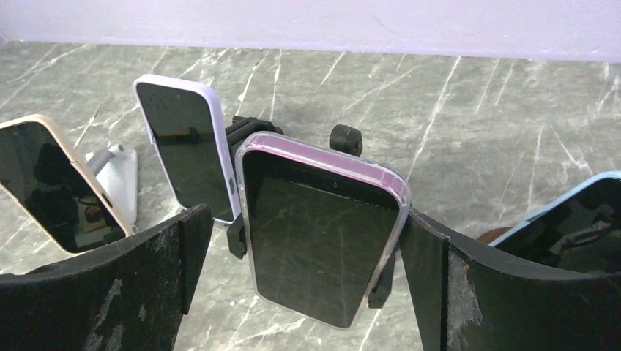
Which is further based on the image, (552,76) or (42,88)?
(42,88)

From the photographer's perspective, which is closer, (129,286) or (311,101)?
(129,286)

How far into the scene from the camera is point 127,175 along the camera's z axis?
0.392 meters

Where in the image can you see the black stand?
[235,240]

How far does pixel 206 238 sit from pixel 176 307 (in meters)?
0.037

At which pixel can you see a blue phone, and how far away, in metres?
(578, 219), 0.198 metres

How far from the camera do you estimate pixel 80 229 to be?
32.9 cm

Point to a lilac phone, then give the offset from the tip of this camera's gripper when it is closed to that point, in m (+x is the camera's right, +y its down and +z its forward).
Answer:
(187, 149), offset (-0.107, -0.040, 0.128)

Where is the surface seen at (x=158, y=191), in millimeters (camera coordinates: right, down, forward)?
(-192, 21, 385)

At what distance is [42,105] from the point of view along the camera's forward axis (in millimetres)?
486

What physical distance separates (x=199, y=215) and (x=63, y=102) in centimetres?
50.1

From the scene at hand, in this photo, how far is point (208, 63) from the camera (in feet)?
1.544

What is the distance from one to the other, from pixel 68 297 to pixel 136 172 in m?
0.377

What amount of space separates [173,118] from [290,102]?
183 mm

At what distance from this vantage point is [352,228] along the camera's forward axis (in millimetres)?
142

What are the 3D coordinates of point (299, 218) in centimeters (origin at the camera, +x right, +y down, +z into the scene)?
(-0.8, 2.1, 15.0)

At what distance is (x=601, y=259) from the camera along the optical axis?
0.191 metres

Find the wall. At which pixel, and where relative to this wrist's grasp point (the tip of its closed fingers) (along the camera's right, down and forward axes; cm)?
(310, 22), offset (-0.1, -21.9, 26.8)

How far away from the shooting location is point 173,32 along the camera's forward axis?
1.583ft

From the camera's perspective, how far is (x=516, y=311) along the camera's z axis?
0.061 m

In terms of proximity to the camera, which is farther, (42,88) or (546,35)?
(42,88)
